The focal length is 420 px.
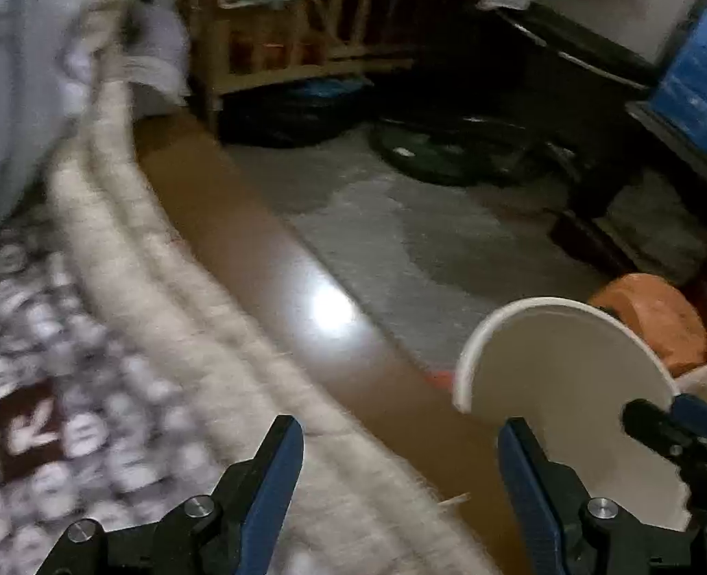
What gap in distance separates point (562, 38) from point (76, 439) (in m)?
1.10

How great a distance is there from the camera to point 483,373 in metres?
0.32

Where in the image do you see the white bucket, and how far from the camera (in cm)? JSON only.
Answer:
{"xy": [550, 358], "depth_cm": 42.2}

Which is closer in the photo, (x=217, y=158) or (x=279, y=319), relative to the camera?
(x=279, y=319)

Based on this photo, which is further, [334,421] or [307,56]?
[307,56]

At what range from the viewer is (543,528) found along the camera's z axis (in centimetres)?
6.9

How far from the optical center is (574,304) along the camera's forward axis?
37.4cm

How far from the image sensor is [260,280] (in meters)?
0.24

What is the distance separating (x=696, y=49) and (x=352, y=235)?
878 millimetres

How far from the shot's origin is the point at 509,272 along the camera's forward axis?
0.93 meters

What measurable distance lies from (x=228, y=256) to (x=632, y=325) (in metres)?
0.72

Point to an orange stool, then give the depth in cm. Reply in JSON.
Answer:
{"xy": [653, 317], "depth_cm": 64.6}

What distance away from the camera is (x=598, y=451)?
0.42 m

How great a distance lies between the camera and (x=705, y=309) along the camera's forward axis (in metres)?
0.72

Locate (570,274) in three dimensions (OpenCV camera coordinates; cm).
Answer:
(53.6, -4.2, 95.7)

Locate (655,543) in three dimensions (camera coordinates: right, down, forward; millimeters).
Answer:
(59, 50, 56)

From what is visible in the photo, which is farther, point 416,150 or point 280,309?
point 416,150

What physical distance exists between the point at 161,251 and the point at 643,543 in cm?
22.2

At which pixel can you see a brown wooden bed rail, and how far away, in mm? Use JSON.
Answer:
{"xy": [296, 283], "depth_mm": 239}

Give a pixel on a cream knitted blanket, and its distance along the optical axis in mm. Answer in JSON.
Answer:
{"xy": [214, 344], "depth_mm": 171}

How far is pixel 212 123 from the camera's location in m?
0.91

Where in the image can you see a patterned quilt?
(29, 440)
